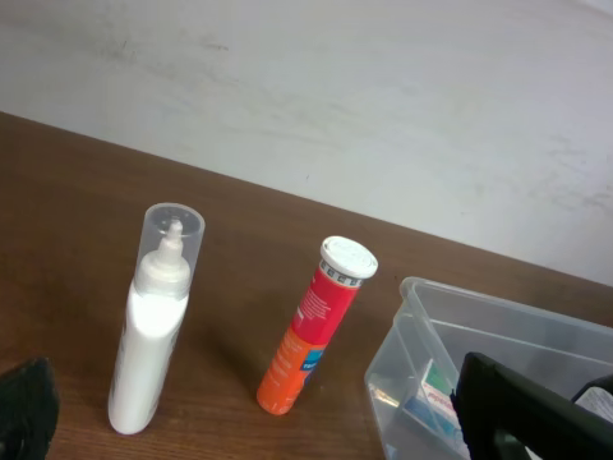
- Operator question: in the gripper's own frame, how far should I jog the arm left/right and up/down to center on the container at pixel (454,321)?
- Right: 15.4cm; down: 13.6cm
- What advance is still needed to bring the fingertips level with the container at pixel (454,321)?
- Approx. 19.2cm
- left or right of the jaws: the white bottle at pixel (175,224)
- Left
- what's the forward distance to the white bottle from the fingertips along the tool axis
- Approx. 11.1cm
